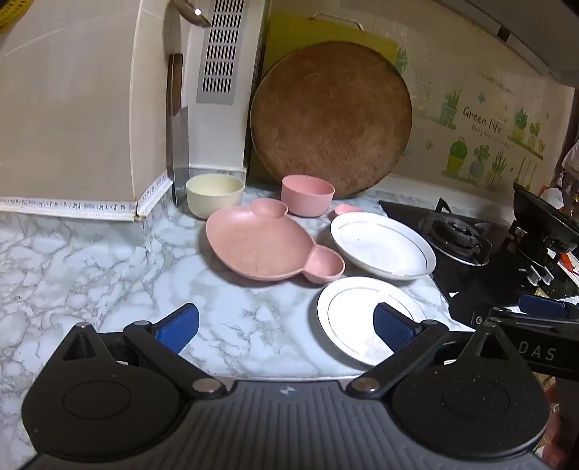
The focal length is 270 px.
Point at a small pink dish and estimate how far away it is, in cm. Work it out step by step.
Location: (306, 195)
Edges: (281, 190), (331, 202)
Size in the image = √((331 - 281)² + (202 - 190)²) = 51 px
Real size ≈ 10.7 cm
Depth = focal length · real size / size in the image = 270 · 10.7 / 51 = 56.6 cm
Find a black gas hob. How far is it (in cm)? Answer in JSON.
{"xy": [497, 280], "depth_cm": 46.4}
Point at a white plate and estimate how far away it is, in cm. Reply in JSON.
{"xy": [346, 304], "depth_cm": 35.4}
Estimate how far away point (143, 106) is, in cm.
32.8
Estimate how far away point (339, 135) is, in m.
0.573
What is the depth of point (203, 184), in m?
0.539
